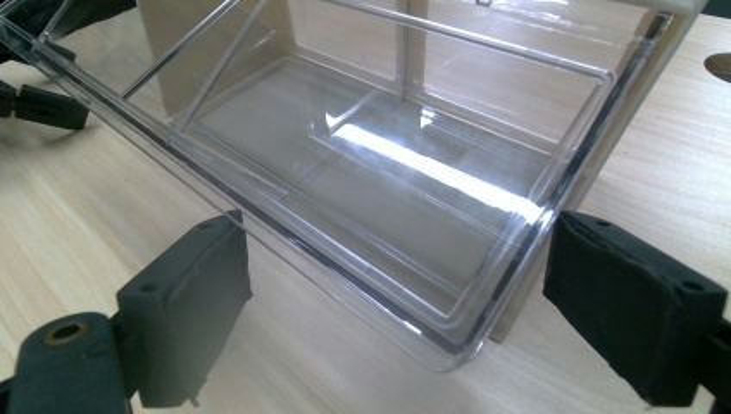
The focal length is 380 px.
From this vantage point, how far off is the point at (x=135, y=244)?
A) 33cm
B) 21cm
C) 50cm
B
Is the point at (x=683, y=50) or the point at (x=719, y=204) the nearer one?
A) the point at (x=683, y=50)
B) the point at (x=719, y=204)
B
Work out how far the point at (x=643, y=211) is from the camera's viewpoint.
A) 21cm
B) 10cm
A
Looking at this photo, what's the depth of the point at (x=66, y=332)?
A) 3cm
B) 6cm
B
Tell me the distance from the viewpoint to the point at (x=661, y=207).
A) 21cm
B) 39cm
A
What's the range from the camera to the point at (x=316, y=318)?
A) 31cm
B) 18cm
B
